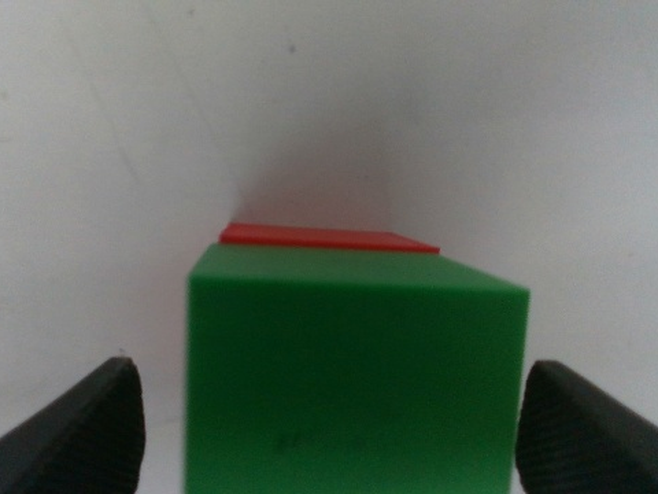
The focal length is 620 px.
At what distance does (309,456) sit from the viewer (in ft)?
0.334

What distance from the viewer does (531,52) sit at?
0.189m

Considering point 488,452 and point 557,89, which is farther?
point 557,89

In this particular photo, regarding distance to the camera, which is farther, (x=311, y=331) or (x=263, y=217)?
(x=263, y=217)

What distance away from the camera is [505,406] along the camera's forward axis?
0.362 feet

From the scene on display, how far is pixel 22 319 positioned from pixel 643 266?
0.629ft

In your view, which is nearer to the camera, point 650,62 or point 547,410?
point 547,410

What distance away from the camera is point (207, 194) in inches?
7.18

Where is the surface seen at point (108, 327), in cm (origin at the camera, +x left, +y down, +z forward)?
(6.6, 2.4, 18.5)

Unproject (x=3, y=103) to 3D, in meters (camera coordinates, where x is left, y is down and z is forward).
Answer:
(0.092, -0.041, 0.172)

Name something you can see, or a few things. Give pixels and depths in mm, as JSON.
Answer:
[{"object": "red cube", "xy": [326, 239], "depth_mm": 168}, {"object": "green cube", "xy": [355, 364], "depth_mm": 102}]

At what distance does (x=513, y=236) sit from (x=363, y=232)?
0.155ft

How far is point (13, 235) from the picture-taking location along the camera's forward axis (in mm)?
177

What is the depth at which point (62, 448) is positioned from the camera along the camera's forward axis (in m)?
0.083

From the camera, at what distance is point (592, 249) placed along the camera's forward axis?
7.85 inches

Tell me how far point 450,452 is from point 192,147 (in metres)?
0.115

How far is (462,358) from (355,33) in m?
0.112

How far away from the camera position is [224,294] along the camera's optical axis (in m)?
0.099
